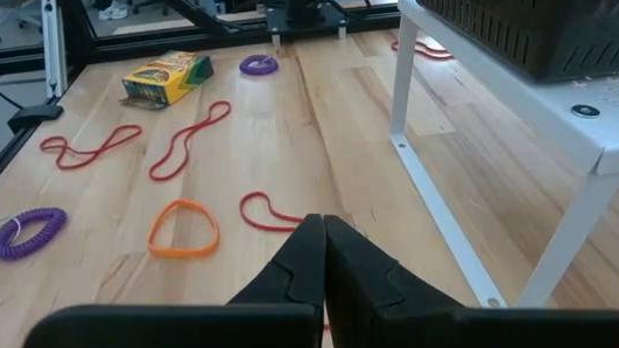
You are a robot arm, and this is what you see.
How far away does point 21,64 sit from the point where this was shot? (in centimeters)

57.0 centimeters

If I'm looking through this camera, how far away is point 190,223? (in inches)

12.0 inches

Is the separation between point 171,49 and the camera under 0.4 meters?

No

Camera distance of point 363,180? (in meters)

0.336 meters

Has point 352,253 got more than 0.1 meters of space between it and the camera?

No

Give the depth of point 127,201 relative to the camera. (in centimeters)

32.8 centimeters

